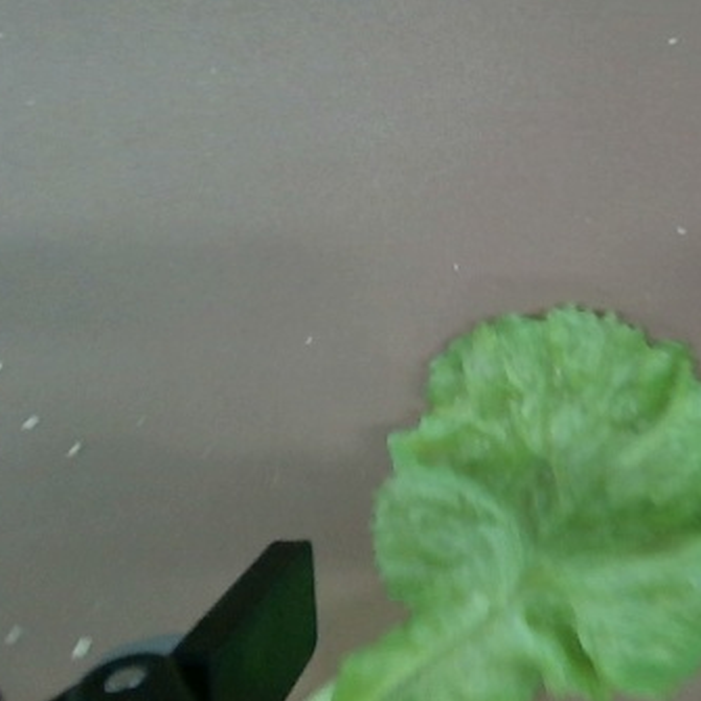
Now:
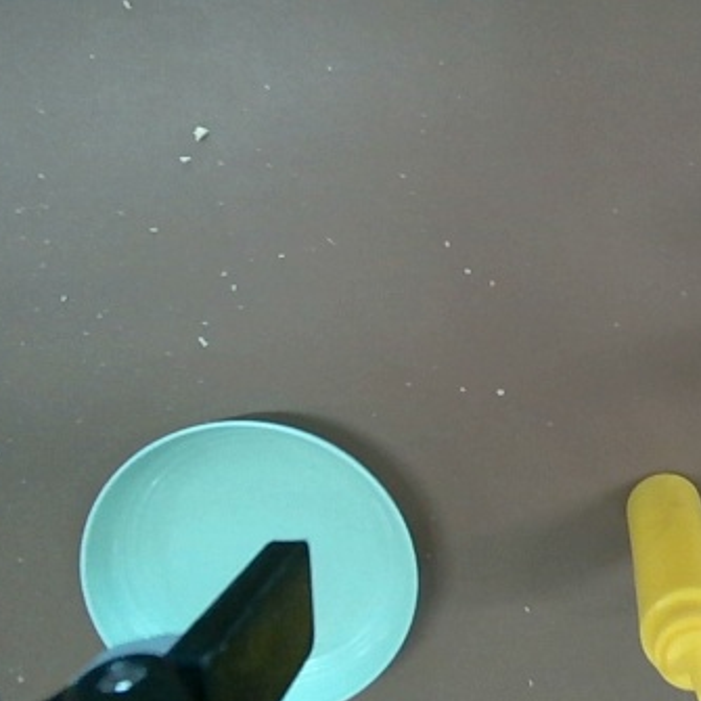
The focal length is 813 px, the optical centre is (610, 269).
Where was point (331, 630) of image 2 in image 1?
out of view
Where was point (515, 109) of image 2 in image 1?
[131, 132]
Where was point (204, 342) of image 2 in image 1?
out of view
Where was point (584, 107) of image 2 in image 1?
[258, 140]
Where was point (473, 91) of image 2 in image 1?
[56, 90]
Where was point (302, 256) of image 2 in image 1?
out of view
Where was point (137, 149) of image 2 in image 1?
out of view
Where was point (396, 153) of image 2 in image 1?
out of view
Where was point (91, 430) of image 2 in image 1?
out of view
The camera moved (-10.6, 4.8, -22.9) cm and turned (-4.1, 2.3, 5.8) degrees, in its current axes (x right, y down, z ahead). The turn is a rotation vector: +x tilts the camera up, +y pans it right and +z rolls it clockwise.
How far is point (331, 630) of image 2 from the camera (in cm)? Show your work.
Match in image 1: out of view, so can't triangulate
Depth ≈ 51.5 cm
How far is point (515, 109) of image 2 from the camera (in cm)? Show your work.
Match in image 1: (131, 132)
Lens distortion: small
Without the rotation = (131, 132) rotated by (4.1, -2.3, -5.8) degrees = (64, 120)
Parallax in x = 64 - 515 = -451 px
Pixels from centre = 64 - 610 = -546 px
Depth = (focal length × move right - pixels from centre × move ahead) / parallax = (813 × (-10.6) - (-546) × (-22.9)) / (-451) = (-8617.8 - 12503.4) / (-451) = -21121.2 / (-451) = 46.8 cm
